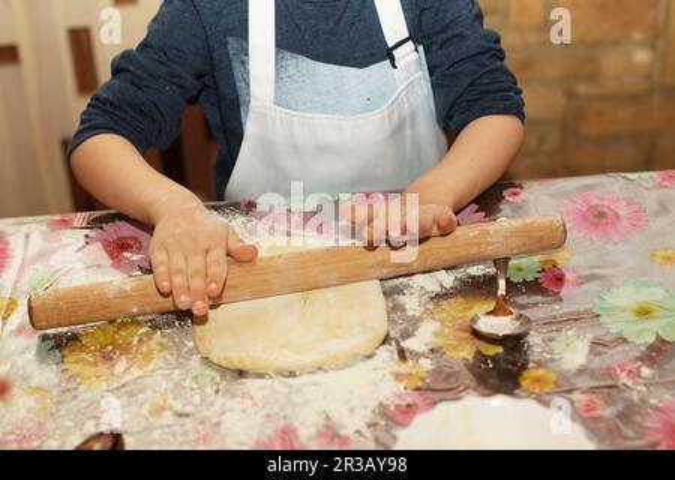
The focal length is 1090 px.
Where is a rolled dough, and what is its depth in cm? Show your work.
Pixel: (296, 329)
Edge pixels: (195, 342), (386, 315)
Span in the image = √((386 - 195)² + (342 - 315)²) = 193 px
True span ≈ 15.1 cm
Distance from the camera = focal length · true span / span in the image = 1090 · 15.1 / 193 = 85.3 cm
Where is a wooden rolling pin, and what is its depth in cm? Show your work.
Pixel: (303, 273)
Edge pixels: (29, 314), (564, 233)
Span in the image = √((564 - 29)² + (314 - 233)²) = 541 px
True span ≈ 44.5 cm
Distance from the camera = focal length · true span / span in the image = 1090 · 44.5 / 541 = 89.7 cm
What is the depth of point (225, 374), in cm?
81.9
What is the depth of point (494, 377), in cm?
80.1
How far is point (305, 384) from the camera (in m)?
0.808
